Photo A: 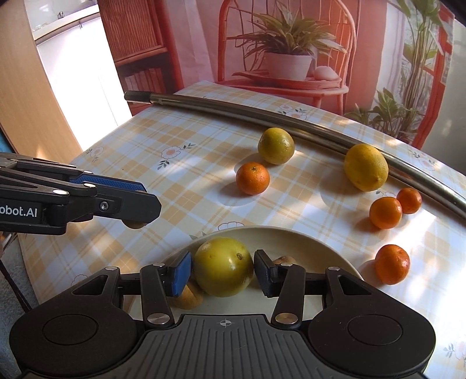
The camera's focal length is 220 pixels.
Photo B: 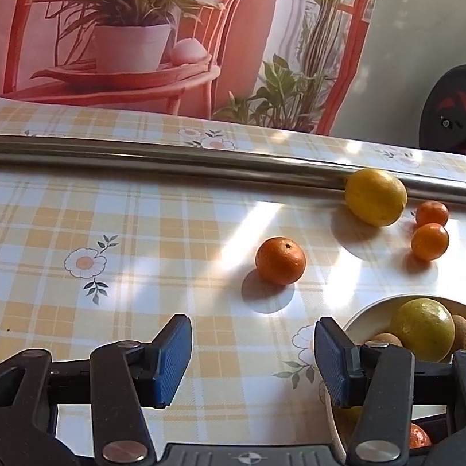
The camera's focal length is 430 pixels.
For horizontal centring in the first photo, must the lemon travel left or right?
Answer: Left
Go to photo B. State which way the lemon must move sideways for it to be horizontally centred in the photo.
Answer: Left
